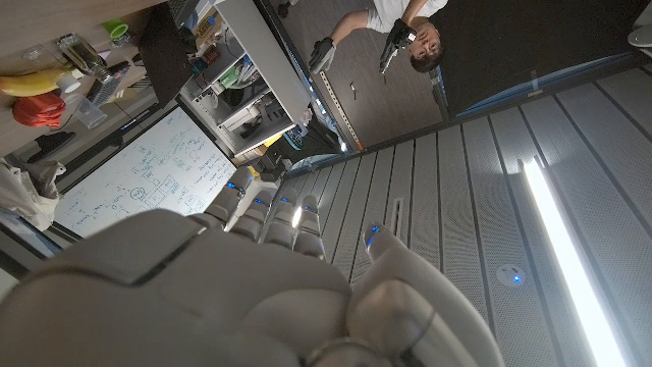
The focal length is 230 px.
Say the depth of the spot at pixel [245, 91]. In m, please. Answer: Its depth is about 2.094m.
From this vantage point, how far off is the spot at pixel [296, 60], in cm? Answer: The camera is 192.9cm from the spot at pixel [296, 60].
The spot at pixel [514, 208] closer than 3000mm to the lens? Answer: yep
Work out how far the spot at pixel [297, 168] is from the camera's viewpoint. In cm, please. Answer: The camera is 290.9cm from the spot at pixel [297, 168].
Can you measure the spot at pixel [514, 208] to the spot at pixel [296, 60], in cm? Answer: It comes to 183.2cm.
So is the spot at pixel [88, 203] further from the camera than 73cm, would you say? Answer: yep
